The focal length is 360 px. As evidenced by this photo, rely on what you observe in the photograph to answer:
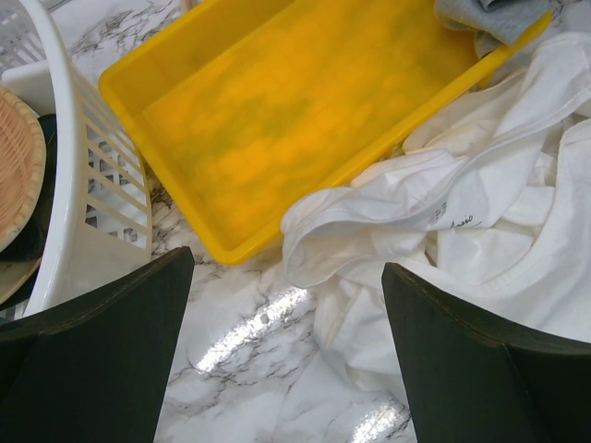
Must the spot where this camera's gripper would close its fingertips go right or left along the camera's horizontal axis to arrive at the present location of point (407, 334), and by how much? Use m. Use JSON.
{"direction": "right", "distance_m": 0.041}

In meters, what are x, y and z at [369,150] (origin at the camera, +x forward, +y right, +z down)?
(0.310, 0.062, -0.064)

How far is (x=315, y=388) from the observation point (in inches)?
12.74

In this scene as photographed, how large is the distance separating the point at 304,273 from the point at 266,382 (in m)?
0.127

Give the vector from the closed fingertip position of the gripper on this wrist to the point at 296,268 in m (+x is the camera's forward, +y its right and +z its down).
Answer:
(0.118, 0.006, 0.012)

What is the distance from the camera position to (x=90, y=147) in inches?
10.57

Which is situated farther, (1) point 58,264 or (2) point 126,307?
(1) point 58,264

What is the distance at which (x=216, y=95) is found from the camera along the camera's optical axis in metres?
0.410

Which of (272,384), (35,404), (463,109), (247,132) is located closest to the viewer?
(35,404)

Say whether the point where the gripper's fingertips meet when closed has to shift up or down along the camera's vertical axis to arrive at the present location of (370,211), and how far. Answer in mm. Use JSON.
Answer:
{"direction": "up", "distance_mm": 28}

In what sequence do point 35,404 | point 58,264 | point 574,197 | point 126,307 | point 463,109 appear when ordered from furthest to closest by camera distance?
point 463,109, point 574,197, point 58,264, point 126,307, point 35,404

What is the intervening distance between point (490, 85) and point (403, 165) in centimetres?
17.6

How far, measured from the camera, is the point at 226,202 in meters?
0.376

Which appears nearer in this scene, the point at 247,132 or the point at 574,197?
the point at 574,197

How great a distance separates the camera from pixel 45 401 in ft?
0.222

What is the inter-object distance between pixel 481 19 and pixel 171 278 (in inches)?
13.01

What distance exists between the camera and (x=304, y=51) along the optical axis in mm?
412

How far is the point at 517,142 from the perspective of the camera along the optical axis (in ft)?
0.954

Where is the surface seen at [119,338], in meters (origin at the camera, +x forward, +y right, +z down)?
(0.094, -0.047, 0.030)

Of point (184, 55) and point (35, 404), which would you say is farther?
point (184, 55)

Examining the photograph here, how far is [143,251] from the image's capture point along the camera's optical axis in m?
0.341

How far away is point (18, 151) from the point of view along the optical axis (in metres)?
0.331

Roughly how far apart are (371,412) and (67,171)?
0.983 ft

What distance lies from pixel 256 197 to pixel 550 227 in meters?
0.258

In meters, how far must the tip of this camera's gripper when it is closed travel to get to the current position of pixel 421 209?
0.135

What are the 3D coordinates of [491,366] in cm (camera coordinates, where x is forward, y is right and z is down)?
(6.3, 3.4, 2.5)

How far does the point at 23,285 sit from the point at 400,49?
0.441 meters
